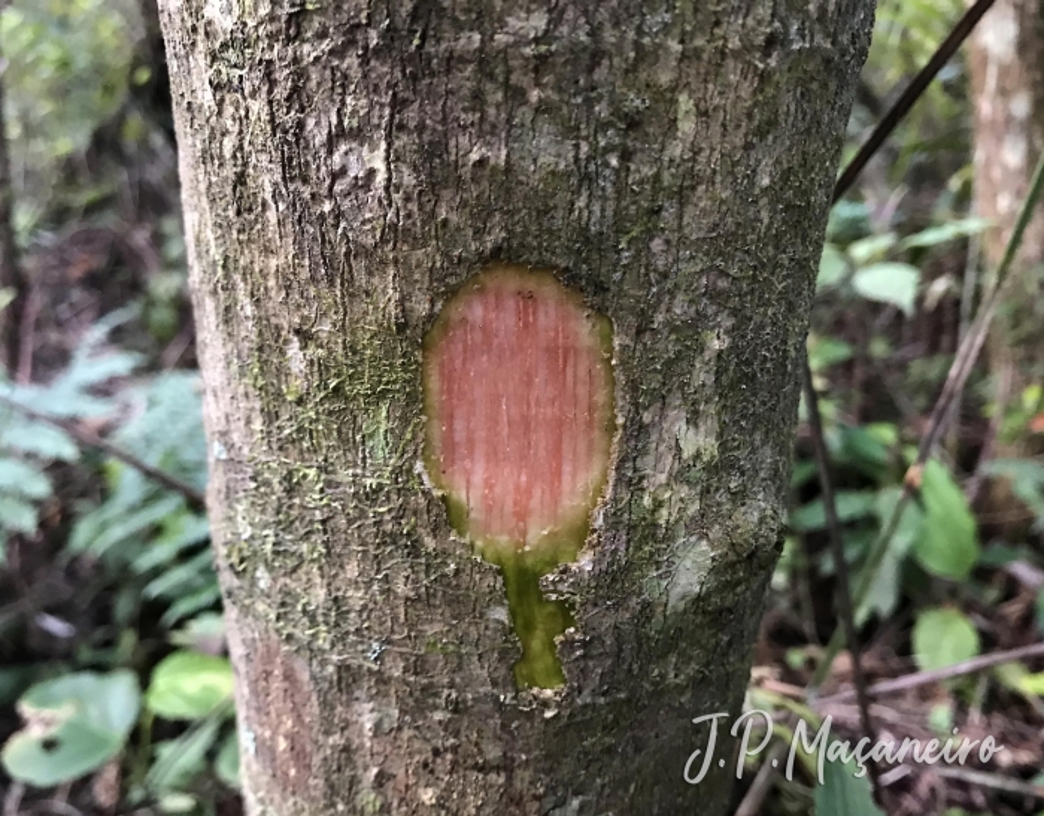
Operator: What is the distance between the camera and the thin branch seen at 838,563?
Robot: approximately 13.2 inches
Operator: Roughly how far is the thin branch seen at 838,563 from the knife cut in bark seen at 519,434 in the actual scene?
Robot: approximately 7.0 inches
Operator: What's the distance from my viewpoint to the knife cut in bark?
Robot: approximately 7.8 inches
